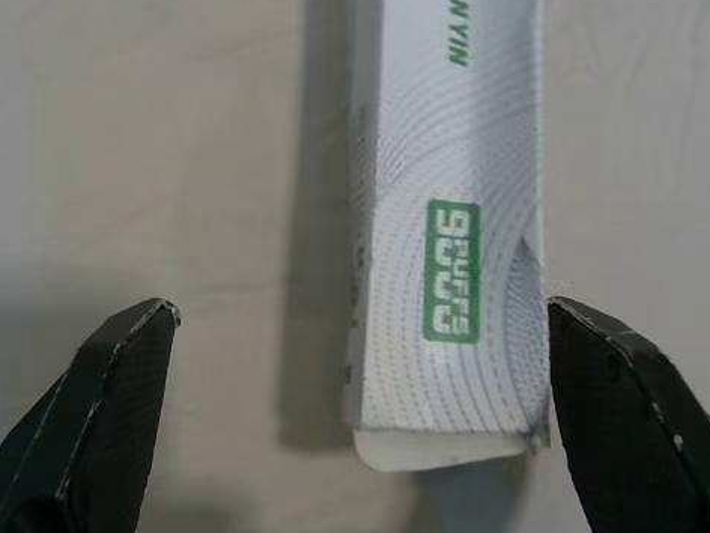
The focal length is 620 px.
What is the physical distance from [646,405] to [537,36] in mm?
69

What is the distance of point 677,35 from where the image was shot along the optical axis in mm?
142

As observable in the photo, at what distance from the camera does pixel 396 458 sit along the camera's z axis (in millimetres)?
99

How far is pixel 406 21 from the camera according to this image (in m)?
0.112

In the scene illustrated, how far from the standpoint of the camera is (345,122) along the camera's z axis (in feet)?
0.449

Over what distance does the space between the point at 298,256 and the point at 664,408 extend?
0.245 feet

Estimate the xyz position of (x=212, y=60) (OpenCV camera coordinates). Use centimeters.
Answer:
(-3.3, -4.7, 13.9)

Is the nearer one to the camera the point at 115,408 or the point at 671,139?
the point at 115,408

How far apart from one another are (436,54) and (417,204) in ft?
0.093

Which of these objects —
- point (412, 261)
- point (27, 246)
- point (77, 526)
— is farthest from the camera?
point (27, 246)

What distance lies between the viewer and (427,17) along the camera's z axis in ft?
0.368

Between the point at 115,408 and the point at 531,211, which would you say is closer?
the point at 115,408

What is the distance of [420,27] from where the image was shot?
0.112 metres

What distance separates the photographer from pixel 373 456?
0.325 ft

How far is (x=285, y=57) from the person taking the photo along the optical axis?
0.140 m

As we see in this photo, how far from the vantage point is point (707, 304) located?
0.129 metres

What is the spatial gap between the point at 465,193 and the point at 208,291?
57 mm

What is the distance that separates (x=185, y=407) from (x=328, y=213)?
50 mm

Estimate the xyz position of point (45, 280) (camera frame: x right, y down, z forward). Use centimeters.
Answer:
(-6.6, 0.3, 12.8)

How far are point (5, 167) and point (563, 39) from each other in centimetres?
12.9

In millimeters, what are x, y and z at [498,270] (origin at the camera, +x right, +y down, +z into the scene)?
(23, 1, 103)

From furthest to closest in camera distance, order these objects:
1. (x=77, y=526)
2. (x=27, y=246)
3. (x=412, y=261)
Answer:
1. (x=27, y=246)
2. (x=412, y=261)
3. (x=77, y=526)

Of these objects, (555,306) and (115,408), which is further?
(555,306)
